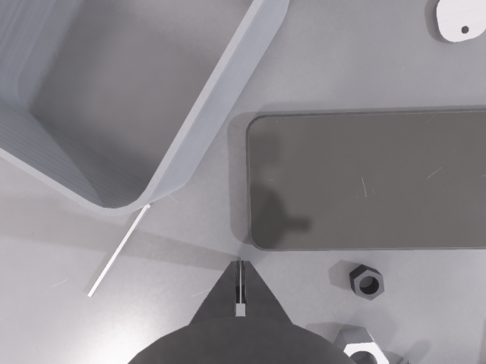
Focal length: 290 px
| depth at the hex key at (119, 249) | 17.1 cm |
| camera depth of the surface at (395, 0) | 15.3 cm |
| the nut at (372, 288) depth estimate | 16.6 cm |
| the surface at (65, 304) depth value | 18.0 cm |
